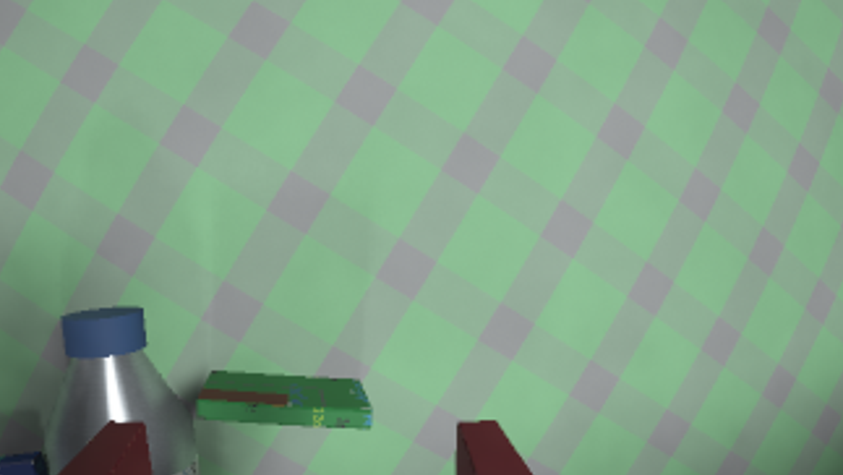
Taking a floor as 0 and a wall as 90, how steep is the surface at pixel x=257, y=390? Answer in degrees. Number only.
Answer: 90
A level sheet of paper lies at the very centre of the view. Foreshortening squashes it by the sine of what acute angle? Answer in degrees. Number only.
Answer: 78
